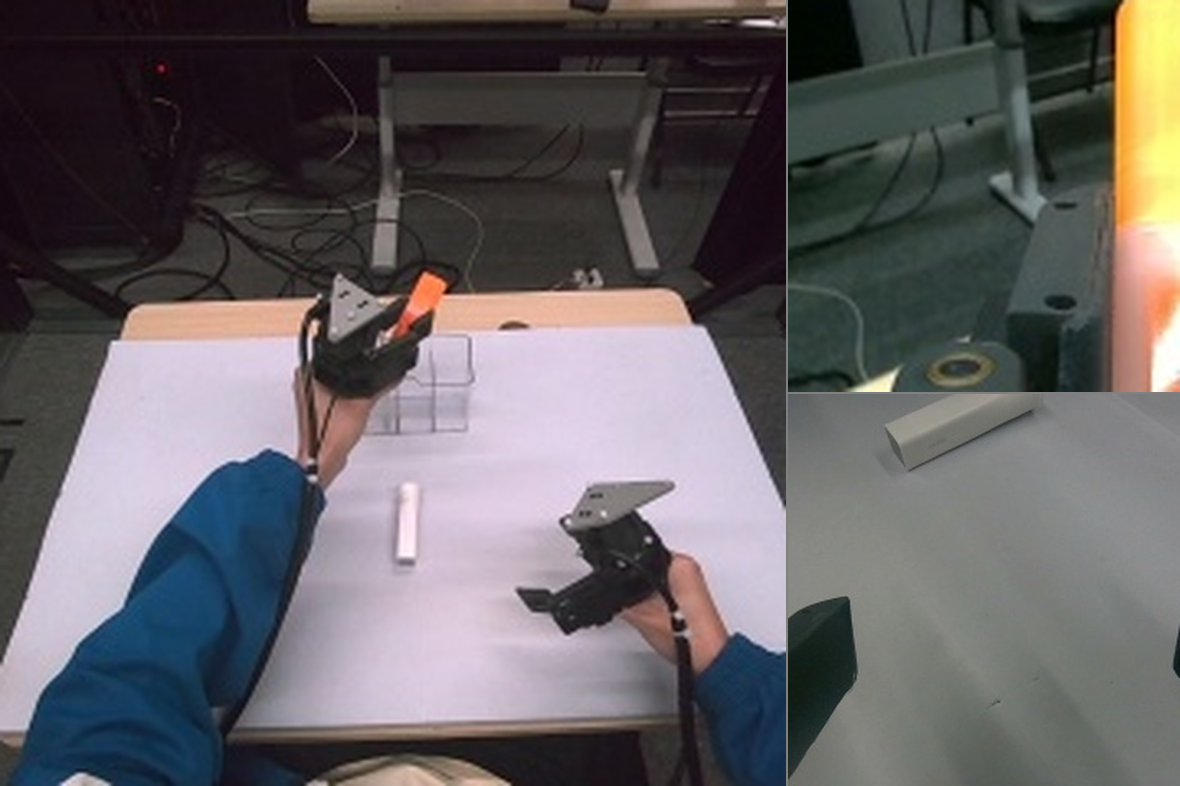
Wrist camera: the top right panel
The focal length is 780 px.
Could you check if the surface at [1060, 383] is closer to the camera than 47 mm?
No.
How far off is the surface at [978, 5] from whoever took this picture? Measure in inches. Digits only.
83
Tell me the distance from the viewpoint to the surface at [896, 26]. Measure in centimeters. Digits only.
208
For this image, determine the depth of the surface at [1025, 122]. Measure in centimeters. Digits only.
180
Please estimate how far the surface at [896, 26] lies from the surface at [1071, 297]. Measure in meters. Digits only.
2.06
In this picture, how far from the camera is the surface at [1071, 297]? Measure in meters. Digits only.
0.08
